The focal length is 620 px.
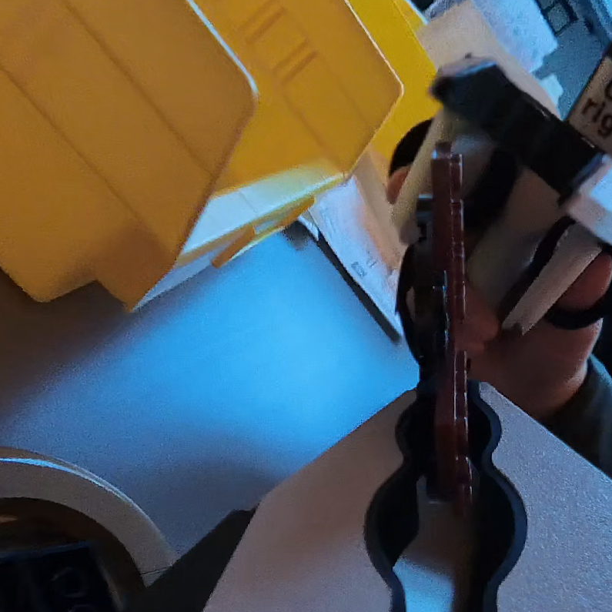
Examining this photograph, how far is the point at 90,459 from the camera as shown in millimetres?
194

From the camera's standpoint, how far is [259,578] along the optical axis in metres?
0.082

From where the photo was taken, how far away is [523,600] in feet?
0.227

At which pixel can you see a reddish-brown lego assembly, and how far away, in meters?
(449,316), 0.113 meters

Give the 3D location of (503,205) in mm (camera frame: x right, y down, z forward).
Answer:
(78, -38, 244)

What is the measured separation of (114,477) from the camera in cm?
19.5

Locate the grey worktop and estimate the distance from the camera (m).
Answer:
[212, 388], 0.255 m

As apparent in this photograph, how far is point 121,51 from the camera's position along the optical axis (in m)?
0.175

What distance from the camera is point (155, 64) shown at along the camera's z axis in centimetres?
17.3

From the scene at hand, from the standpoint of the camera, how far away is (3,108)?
0.640ft

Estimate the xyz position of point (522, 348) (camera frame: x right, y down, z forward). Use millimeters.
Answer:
(99, 19, 273)

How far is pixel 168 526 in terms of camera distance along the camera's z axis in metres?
0.197
